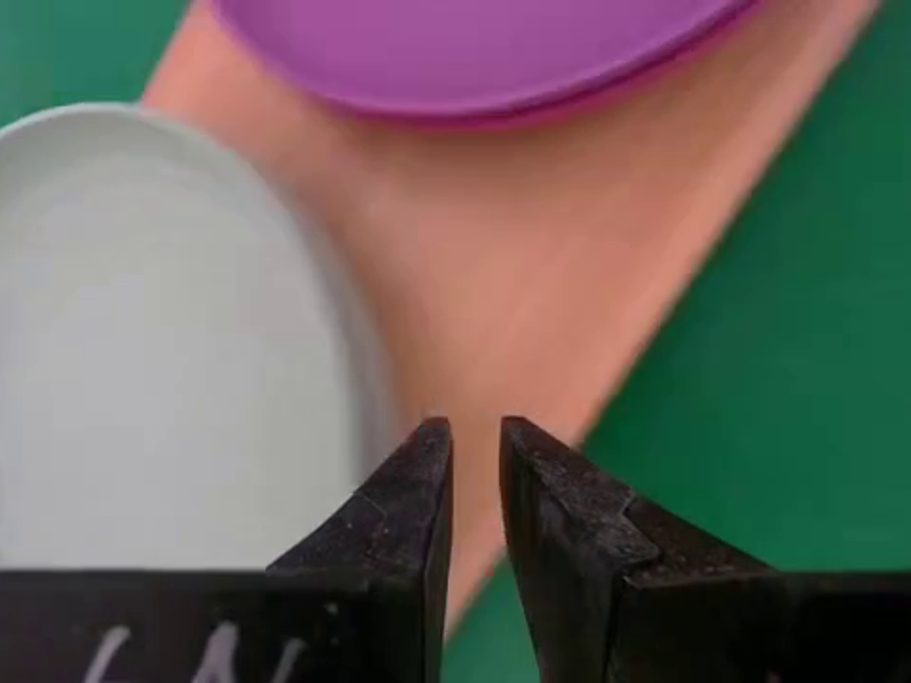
The pale plate at (111, 408): move left or right to align with the gripper? Answer in JSON.
Answer:
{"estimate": "right"}
Quick check: is the purple plate at (403, 57) left or right of the hand in the frame? Answer in JSON.
Answer:
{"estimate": "left"}
Assuming the purple plate at (403, 57) stays put, should the pale plate at (111, 408) be carried down or up in the picture to reach it? Answer in JSON.
Answer:
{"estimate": "up"}
